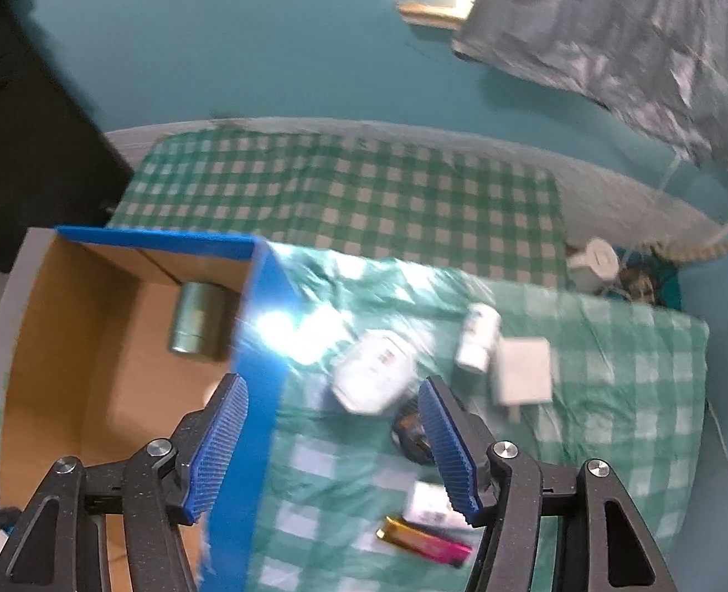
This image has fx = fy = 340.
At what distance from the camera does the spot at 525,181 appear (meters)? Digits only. 0.723
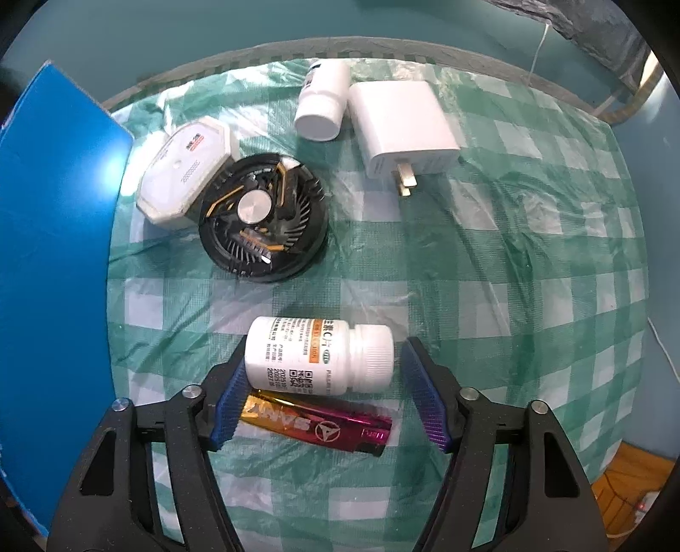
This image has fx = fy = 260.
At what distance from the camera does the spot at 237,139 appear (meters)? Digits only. 0.139
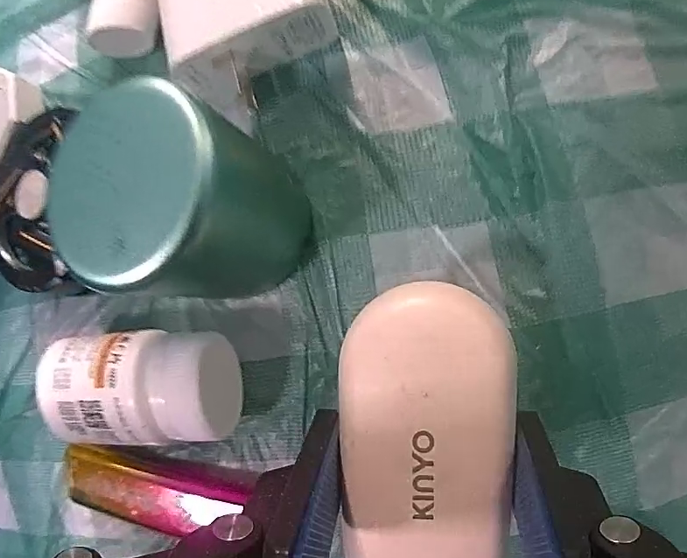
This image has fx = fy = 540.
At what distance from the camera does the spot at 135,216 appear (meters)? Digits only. 0.095
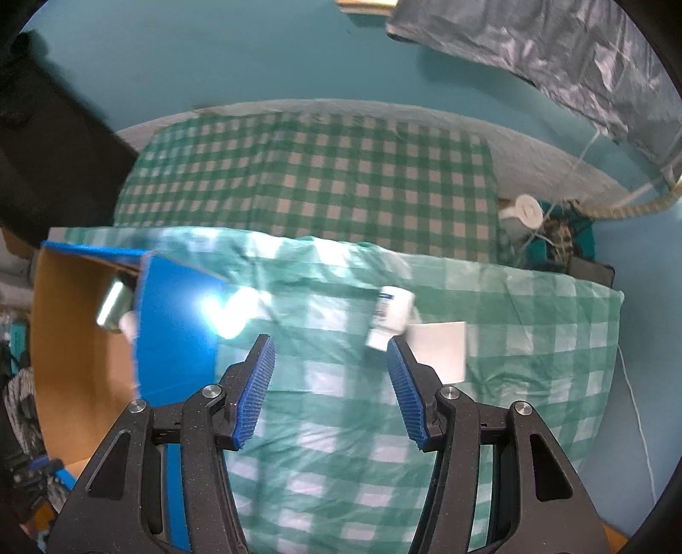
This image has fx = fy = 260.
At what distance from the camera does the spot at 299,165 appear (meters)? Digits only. 0.623
